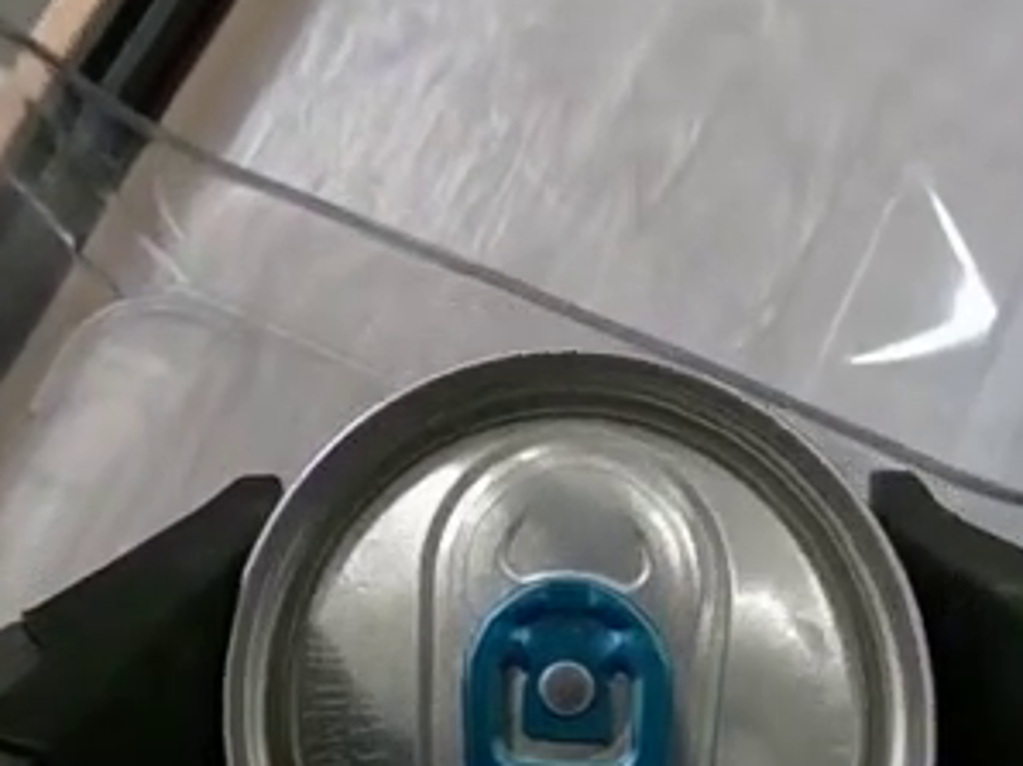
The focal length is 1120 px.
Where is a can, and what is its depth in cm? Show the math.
Position in the image: (578, 681)
Opposite edges: (231, 652), (925, 652)
Size in pixels = 925 − 231 = 694 px
Physical size ≈ 5.1 cm
Depth = focal length × physical size ÷ size in pixels = 1120 × 5.1 ÷ 694 = 8.2 cm
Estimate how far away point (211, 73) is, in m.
0.286
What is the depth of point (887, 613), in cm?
8.3
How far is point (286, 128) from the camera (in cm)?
28.1
